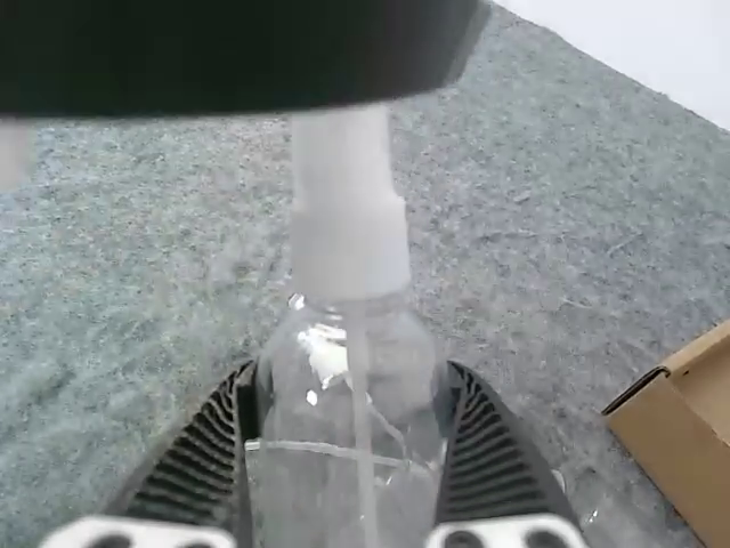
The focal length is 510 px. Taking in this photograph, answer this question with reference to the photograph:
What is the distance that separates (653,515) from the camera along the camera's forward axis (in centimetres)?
22.4

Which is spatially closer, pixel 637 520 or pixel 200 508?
pixel 200 508

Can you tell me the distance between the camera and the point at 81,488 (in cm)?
19.9

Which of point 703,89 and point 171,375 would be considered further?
point 703,89

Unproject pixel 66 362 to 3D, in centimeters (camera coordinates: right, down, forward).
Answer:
(-13.5, 3.8, 22.7)

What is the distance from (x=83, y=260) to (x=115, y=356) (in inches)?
2.31

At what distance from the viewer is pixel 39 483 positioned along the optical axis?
0.20 m

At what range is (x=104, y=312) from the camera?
241 millimetres

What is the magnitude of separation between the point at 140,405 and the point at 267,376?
129 millimetres

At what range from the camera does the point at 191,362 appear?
231 millimetres

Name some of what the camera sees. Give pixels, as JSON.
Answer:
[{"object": "clear bottle", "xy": [343, 400]}]

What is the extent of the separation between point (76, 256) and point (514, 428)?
239mm

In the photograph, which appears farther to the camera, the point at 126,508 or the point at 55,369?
the point at 55,369

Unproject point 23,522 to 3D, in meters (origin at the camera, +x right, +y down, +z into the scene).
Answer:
(-0.131, 0.092, 0.190)

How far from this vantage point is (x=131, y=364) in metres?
0.23

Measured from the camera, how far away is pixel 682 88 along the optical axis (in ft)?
1.45

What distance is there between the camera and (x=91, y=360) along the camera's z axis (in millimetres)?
228

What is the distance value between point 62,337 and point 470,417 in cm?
20.5
